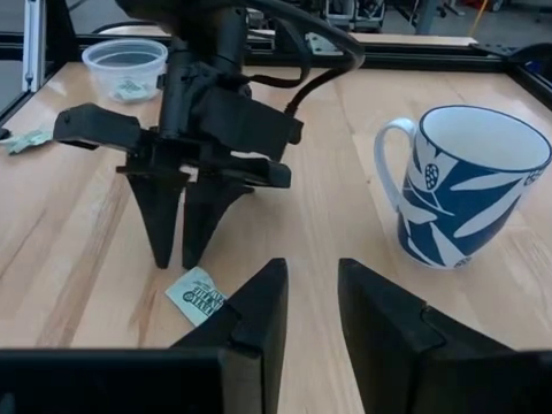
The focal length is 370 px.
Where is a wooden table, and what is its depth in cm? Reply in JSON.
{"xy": [31, 240], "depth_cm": 29.9}
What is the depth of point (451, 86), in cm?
55.3
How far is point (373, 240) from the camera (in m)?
0.314
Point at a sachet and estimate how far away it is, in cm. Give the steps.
Location: (197, 296)
Endpoints: (180, 310), (212, 281)
Size in pixels = sqrt((212 - 180)**2 + (310 - 281)**2) = 43 px
Actual size ~ 3.0 cm
Depth = focal length * actual size / size in pixels = 370 * 3.0 / 43 = 25.8 cm
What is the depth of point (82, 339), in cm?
23.8
